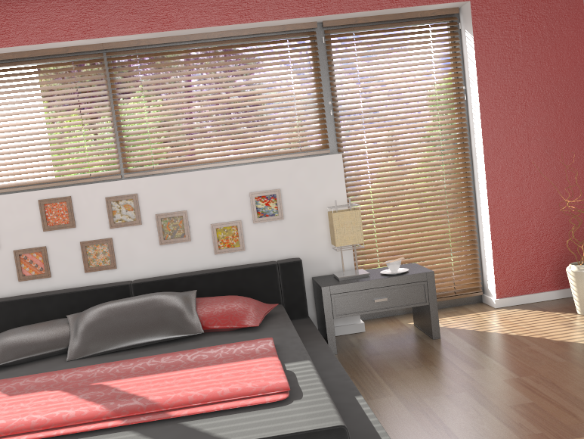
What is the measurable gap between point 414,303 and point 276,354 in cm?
137

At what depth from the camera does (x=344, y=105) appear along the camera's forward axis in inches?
186

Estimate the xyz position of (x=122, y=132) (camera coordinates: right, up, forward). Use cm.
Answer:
(-115, 59, 457)

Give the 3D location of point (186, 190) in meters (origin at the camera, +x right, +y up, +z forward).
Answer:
(-0.68, 0.19, 4.31)

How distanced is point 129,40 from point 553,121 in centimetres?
292

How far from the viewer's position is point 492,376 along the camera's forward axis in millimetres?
3320

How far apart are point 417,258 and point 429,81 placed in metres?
1.26

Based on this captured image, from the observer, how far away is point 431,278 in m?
4.07

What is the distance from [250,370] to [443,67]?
2889 millimetres

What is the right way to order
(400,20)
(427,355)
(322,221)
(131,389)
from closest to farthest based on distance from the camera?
(131,389), (427,355), (322,221), (400,20)

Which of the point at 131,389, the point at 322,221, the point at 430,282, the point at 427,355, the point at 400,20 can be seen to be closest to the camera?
the point at 131,389

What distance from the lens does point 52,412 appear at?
2463mm

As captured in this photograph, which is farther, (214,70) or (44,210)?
(214,70)

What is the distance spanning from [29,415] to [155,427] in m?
0.51

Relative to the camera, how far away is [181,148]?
4560 millimetres

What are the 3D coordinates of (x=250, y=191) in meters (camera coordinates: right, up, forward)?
(-0.27, 0.18, 4.36)

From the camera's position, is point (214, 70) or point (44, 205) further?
point (214, 70)

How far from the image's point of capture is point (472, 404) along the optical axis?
299 cm

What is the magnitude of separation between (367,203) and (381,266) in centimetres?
46

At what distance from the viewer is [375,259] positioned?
4.77 meters

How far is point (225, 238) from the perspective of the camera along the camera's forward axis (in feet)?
14.3

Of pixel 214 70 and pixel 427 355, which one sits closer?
pixel 427 355

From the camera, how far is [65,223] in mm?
4234
